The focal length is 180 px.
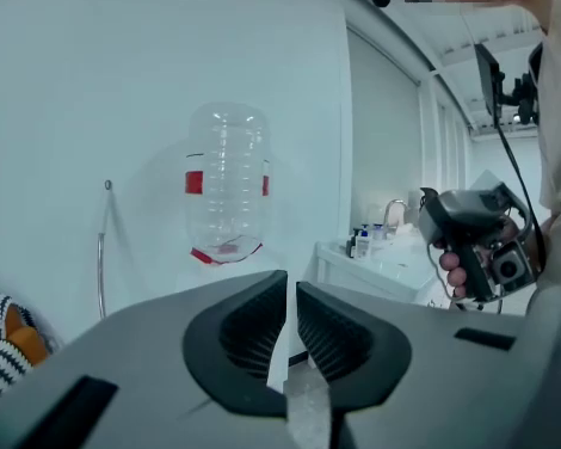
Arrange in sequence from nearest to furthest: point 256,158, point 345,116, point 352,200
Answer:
point 256,158 < point 345,116 < point 352,200

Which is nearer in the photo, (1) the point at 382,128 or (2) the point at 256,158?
(2) the point at 256,158

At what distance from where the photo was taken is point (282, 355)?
0.565 metres

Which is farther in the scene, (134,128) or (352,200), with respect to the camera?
(352,200)

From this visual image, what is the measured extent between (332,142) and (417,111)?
1.826m

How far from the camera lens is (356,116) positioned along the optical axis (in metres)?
1.092

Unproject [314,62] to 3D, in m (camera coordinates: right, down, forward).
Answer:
(0.170, -0.864, 0.718)

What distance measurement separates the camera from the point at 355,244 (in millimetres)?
792

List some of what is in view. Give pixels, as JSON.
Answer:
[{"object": "clear bottle", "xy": [228, 177]}]

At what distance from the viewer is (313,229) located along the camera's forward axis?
35.22 inches

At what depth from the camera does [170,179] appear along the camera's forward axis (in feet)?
1.908

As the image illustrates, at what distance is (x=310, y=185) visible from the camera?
2.760 ft

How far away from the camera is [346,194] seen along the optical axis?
3.136 feet

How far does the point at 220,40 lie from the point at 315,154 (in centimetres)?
69.9

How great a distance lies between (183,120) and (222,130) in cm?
29.4

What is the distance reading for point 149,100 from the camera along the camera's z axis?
1.584ft

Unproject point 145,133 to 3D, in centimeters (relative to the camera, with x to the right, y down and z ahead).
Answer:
(-48.8, -30.1, 50.7)

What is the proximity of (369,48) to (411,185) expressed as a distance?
1.488 metres
